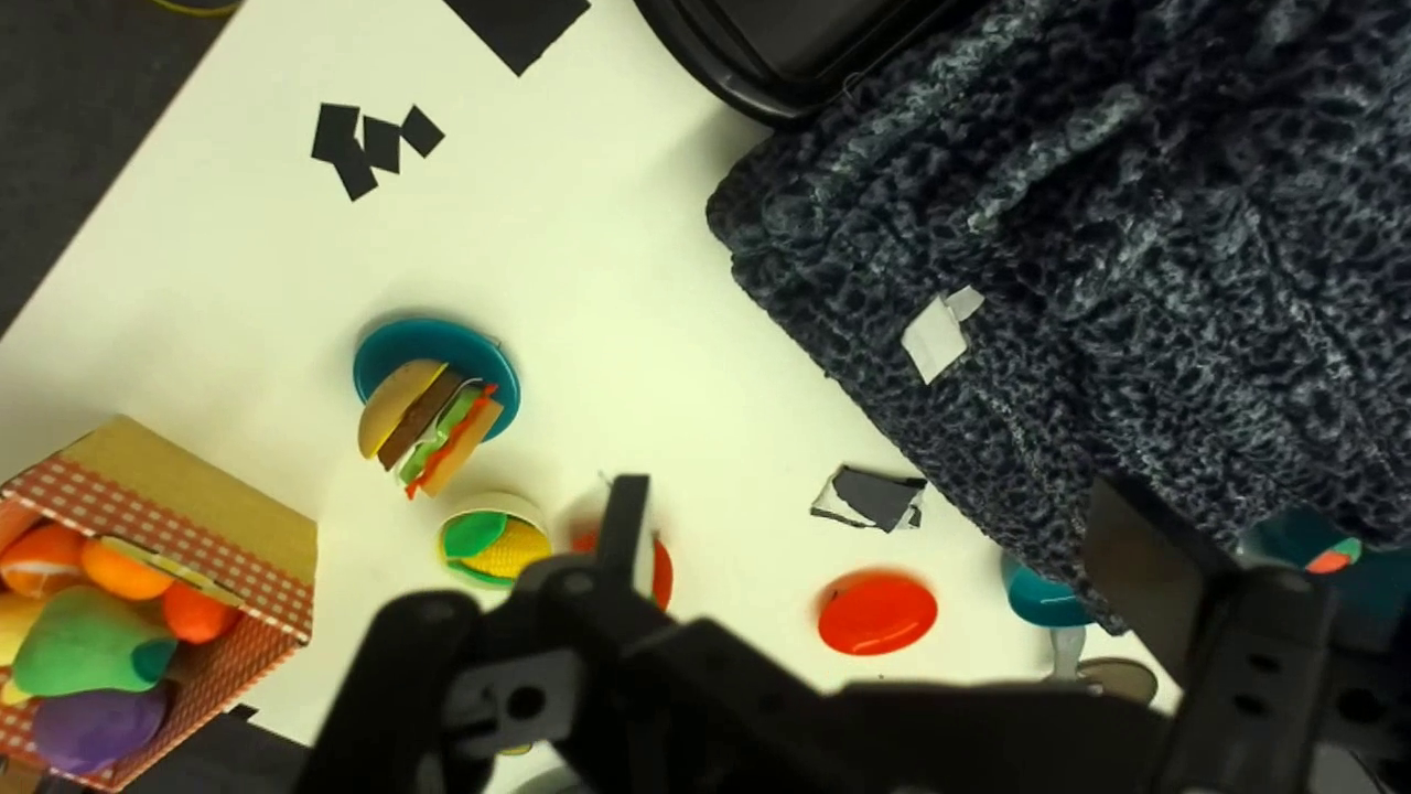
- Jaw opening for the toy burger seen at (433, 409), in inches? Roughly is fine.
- 3 inches.
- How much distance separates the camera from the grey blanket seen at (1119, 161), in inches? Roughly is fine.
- 13 inches.
